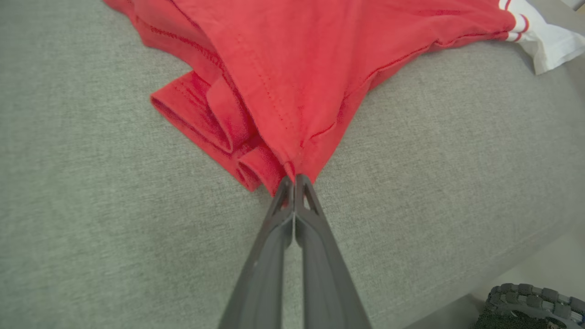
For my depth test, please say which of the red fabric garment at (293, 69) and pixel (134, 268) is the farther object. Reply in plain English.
Of the pair the red fabric garment at (293, 69) and pixel (134, 268), the one farther out is the red fabric garment at (293, 69).
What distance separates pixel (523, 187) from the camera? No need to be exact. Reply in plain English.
Pixel (523, 187) is at a depth of 6 in.
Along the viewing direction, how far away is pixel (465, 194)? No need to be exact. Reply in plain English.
Pixel (465, 194) has a depth from the camera of 6 in.
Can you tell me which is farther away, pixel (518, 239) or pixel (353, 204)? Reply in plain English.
When pixel (518, 239) and pixel (353, 204) are compared by camera distance, the farther is pixel (518, 239).
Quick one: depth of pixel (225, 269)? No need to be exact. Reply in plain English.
The z-distance from the camera to pixel (225, 269) is 4 in.
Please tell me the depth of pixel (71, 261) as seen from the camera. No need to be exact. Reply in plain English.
Pixel (71, 261) sits 4 in from the camera.
